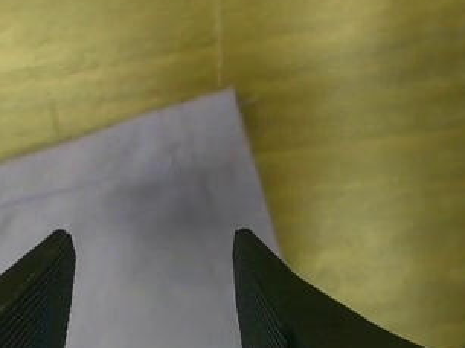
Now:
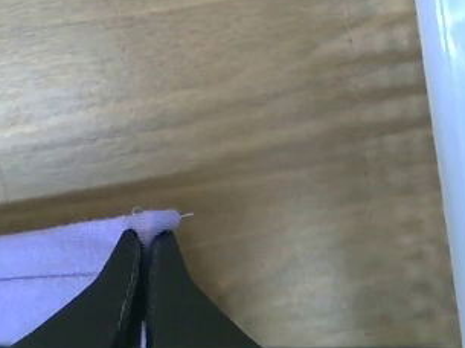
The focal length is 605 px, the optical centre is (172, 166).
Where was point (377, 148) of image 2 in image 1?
out of view
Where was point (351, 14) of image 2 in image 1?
out of view
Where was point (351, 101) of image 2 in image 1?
out of view
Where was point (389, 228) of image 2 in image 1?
out of view
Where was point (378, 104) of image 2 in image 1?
out of view
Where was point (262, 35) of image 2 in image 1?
out of view
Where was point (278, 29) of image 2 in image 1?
out of view
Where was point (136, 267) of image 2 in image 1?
on the gripper
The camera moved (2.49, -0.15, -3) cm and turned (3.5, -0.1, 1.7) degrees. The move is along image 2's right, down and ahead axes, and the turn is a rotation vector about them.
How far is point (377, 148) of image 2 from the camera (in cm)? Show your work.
In image 1: out of view, so can't triangulate
Depth by eye ≈ 18.6 cm
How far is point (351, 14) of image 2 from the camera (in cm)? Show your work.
In image 1: out of view, so can't triangulate
Depth by eye ≈ 17.8 cm
